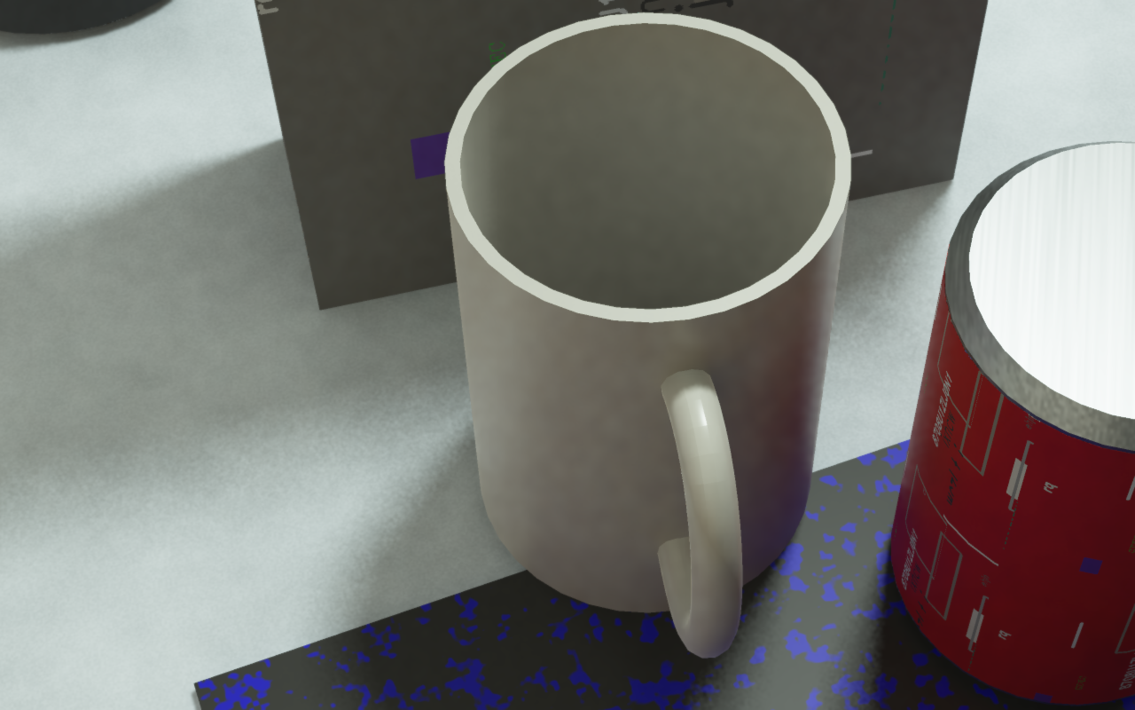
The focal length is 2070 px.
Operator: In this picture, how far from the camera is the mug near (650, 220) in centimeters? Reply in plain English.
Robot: I'd say 47.8cm.
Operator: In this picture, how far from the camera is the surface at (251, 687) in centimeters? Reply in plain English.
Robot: I'd say 46.4cm.
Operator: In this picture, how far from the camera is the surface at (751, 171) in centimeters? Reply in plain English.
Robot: I'd say 45.1cm.
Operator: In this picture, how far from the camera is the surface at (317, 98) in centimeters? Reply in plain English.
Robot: I'd say 46.6cm.
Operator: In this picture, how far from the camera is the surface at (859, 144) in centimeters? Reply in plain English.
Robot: I'd say 52.6cm.
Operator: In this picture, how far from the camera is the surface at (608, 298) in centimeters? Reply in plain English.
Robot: I'd say 50.1cm.
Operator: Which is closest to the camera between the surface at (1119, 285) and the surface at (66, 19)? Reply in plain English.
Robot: The surface at (1119, 285) is closest.
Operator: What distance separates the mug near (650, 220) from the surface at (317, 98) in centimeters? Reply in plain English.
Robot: Around 8.1cm.
